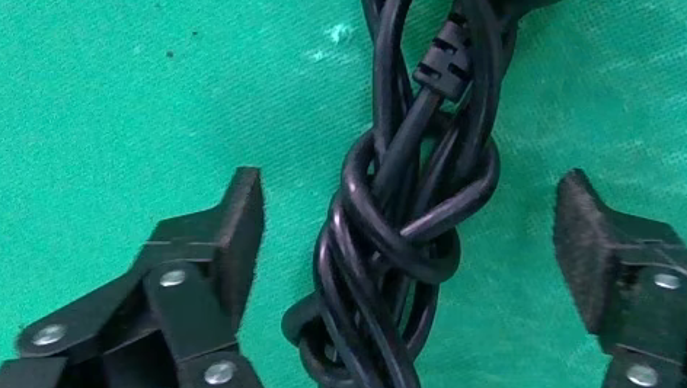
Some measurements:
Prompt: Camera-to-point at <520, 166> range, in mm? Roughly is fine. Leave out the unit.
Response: 174

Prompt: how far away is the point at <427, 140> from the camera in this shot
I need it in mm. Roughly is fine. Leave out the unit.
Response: 156

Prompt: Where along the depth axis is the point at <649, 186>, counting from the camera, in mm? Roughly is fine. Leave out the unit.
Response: 172

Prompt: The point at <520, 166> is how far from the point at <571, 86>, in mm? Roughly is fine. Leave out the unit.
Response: 26

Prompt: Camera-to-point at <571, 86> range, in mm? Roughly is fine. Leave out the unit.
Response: 169

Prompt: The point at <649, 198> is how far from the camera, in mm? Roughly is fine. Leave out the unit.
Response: 172

